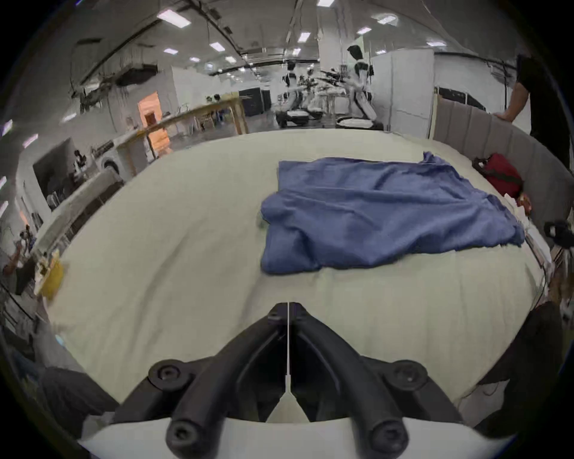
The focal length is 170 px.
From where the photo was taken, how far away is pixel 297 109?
125.41 inches

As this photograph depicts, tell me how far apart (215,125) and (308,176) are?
6.766m

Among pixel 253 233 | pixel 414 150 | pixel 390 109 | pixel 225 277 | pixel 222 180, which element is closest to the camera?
pixel 225 277

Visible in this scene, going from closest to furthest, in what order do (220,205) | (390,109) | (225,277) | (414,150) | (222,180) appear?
(225,277) < (220,205) < (222,180) < (414,150) < (390,109)

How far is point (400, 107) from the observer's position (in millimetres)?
2050

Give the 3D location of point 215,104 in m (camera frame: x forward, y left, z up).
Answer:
(1.271, 0.698, 1.236)

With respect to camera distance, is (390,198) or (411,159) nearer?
(390,198)

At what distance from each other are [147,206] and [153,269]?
0.938ft

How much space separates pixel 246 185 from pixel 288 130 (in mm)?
711

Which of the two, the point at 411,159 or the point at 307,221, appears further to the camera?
the point at 411,159

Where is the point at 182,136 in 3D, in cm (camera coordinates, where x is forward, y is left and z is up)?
(523.5, 415.7, 370.3)

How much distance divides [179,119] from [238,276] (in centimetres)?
196.8

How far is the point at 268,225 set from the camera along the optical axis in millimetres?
260

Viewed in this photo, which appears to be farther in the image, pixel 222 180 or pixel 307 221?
pixel 222 180

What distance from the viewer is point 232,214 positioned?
0.958ft

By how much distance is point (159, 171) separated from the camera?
0.648 m

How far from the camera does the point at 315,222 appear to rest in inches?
9.93

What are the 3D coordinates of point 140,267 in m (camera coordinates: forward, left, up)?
(0.211, 0.246, -0.063)

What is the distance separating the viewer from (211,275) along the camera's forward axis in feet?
0.647

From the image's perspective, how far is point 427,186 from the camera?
327 millimetres

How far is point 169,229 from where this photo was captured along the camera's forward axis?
0.279 meters

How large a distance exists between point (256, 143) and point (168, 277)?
0.680 meters

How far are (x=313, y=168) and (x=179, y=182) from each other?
1.372 ft
